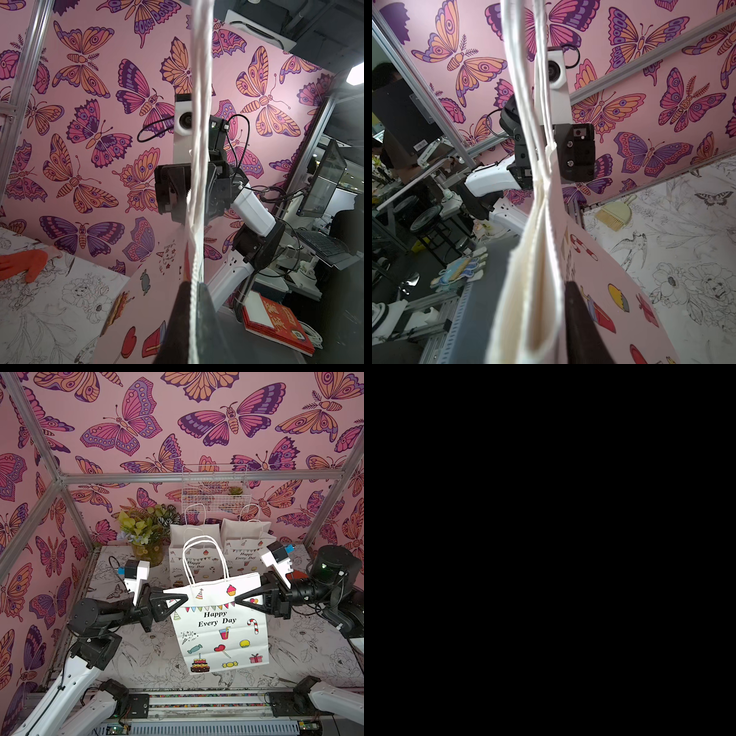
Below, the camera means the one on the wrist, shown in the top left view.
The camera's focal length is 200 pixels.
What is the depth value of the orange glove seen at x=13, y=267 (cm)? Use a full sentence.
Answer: The orange glove seen at x=13, y=267 has a depth from the camera of 63.4 centimetres.
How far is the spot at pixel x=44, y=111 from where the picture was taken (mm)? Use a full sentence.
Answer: The spot at pixel x=44, y=111 has a depth from the camera of 747 millimetres.
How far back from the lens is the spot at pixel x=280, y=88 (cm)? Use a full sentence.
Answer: From the lens, the spot at pixel x=280, y=88 is about 68.5 centimetres away.
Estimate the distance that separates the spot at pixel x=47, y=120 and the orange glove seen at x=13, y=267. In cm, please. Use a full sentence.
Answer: The spot at pixel x=47, y=120 and the orange glove seen at x=13, y=267 sit about 45.3 centimetres from each other.
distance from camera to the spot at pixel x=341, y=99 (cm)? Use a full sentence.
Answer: From the lens, the spot at pixel x=341, y=99 is about 64.8 centimetres away.
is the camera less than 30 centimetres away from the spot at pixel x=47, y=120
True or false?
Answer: False
